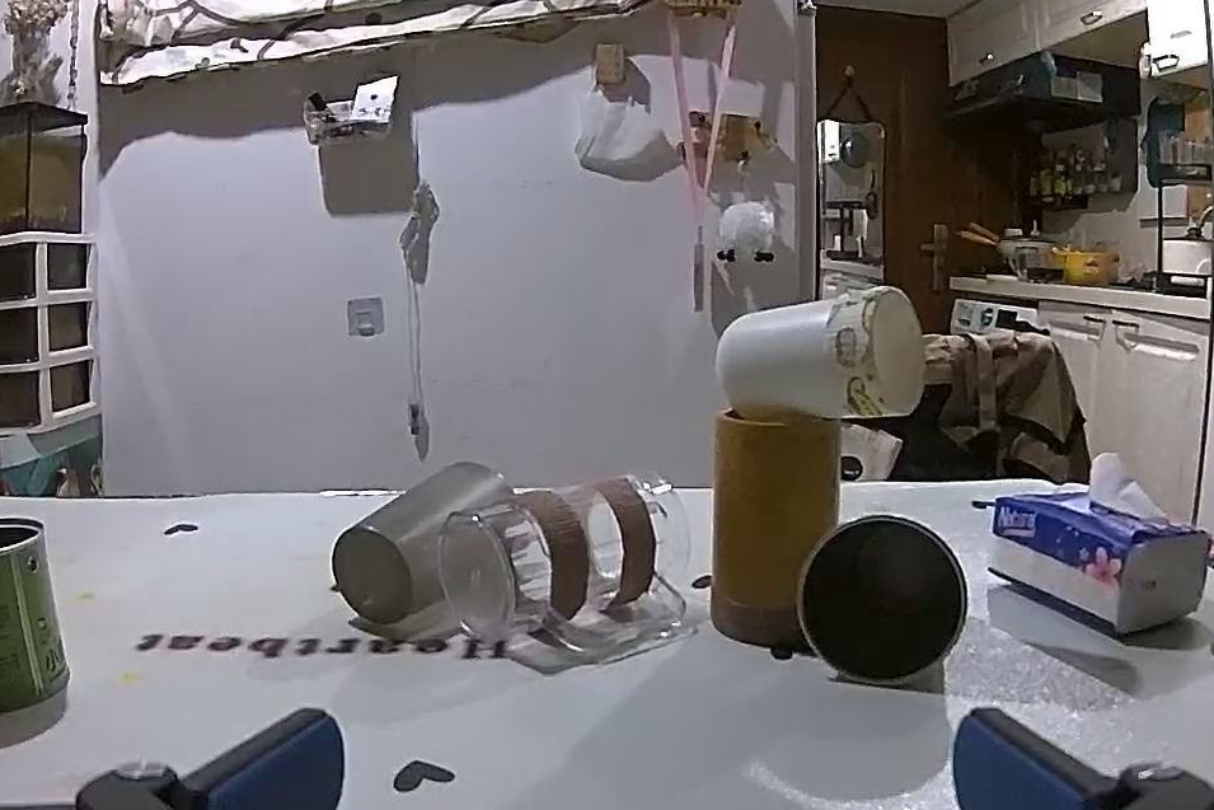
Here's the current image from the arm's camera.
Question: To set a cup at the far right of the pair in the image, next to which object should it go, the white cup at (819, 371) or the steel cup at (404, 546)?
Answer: The white cup.

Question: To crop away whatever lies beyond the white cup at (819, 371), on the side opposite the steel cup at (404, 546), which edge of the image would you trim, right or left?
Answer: Right.

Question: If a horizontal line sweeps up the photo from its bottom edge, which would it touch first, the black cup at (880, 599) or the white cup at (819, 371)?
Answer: The black cup.

